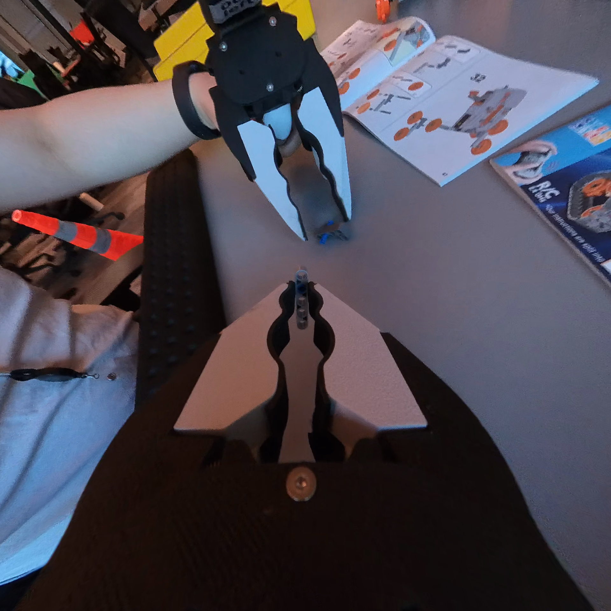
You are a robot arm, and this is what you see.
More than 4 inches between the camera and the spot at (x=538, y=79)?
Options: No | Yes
Yes
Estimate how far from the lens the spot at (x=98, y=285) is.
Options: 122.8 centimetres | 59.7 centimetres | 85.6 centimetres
59.7 centimetres
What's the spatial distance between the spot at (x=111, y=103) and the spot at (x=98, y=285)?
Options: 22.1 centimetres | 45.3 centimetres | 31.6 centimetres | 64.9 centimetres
45.3 centimetres
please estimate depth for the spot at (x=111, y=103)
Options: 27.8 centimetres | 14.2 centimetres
27.8 centimetres
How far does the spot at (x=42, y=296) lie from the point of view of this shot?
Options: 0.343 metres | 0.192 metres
0.343 metres
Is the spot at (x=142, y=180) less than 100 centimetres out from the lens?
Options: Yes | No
No
